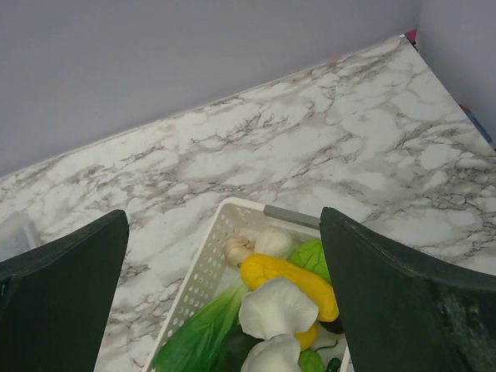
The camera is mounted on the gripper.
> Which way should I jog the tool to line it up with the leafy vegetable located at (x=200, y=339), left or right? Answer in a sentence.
With the gripper as reference, the leafy vegetable located at (x=200, y=339) sits to the left.
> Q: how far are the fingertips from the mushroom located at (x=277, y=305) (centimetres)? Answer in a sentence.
The distance from the fingertips to the mushroom located at (x=277, y=305) is 22.1 cm.
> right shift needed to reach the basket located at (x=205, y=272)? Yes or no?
no
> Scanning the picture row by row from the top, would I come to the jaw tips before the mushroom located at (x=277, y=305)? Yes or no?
Yes.
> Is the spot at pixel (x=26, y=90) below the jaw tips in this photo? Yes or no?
No.
